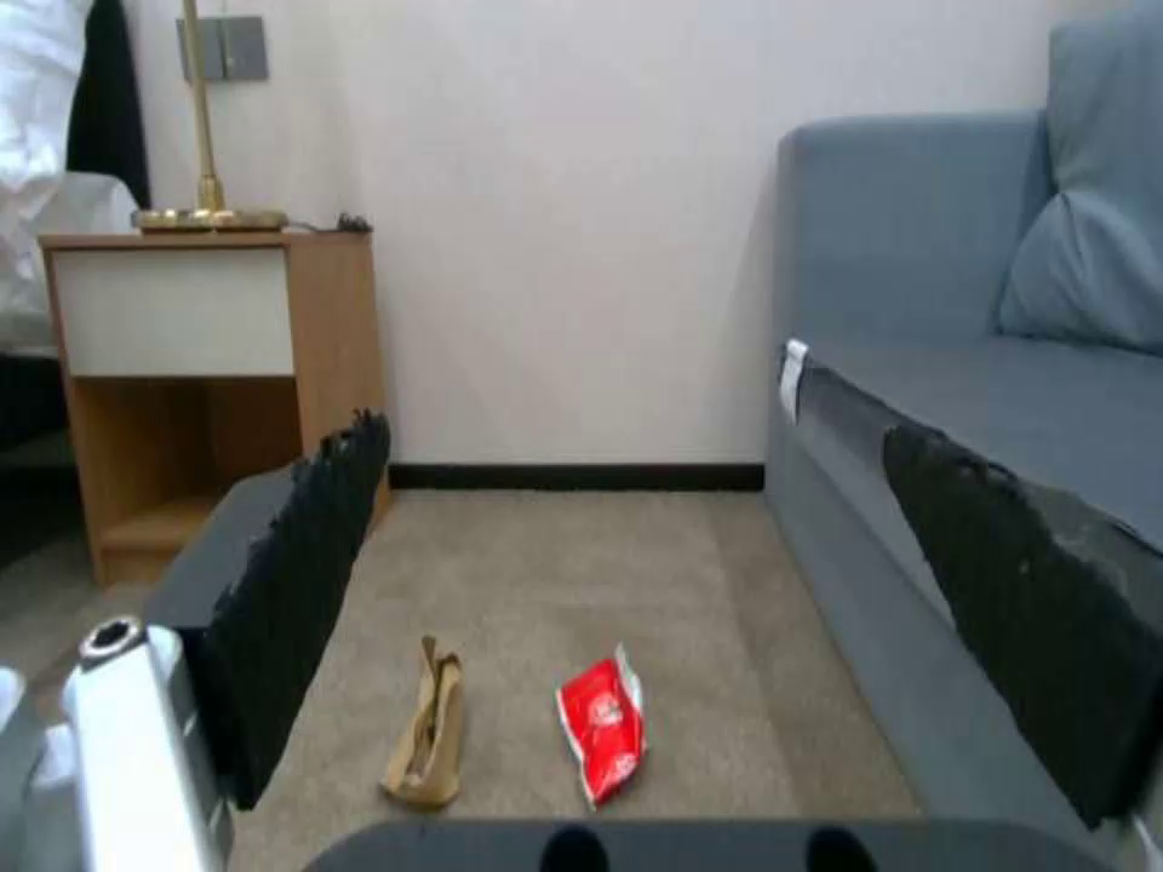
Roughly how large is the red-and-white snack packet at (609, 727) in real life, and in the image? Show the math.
Real size ≈ 13.5 cm
Edges: (590, 668), (626, 780)
Size in the image = sqrt((626 - 590)^2 + (780 - 668)^2) = 118 px
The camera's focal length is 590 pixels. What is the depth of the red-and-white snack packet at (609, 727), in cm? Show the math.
Depth = focal length * real size / size in the image = 590 * 13.5 / 118 = 67.5 cm
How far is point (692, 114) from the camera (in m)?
1.17
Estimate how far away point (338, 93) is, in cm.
120.2
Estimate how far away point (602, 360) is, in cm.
127.3
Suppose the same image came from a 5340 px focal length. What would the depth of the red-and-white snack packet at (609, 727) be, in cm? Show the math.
Depth = focal length * real size / size in the image = 5340 * 13.5 / 118 = 610.9 cm
